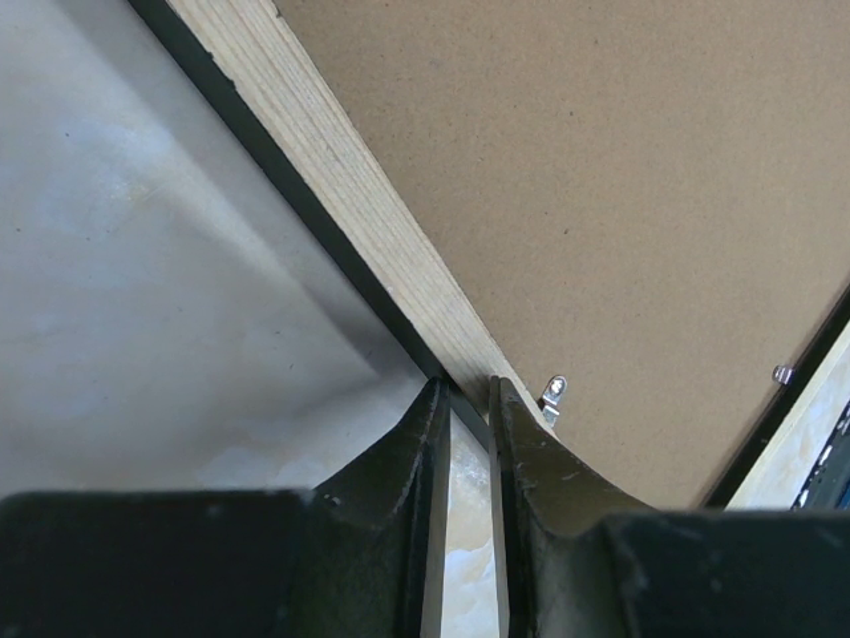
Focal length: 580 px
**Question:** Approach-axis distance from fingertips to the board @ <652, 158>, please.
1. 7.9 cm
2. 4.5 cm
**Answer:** 1.

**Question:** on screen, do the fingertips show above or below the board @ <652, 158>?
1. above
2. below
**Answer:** 2.

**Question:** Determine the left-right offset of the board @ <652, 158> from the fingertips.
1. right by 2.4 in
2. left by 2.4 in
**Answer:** 1.

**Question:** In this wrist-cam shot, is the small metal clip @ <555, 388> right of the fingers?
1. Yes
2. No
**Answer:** 1.

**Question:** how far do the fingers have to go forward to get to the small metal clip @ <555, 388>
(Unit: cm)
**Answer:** 2.0 cm

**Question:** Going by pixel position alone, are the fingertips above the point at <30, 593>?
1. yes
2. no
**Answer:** 1.

